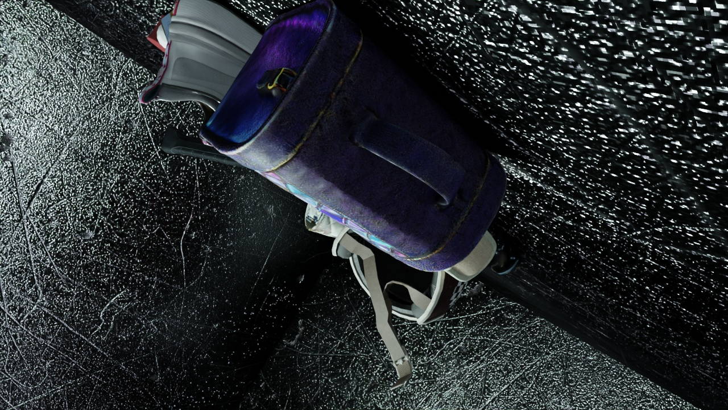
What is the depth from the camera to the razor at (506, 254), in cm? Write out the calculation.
Edges: (502, 234), (502, 275)
Actual span across the line of sight ~ 6.8 cm
Apparent span = 275 - 234 = 41 px
Focal length ~ 520 px
Depth = focal length * actual span / apparent span = 520 * 6.8 / 41 = 86.2 cm
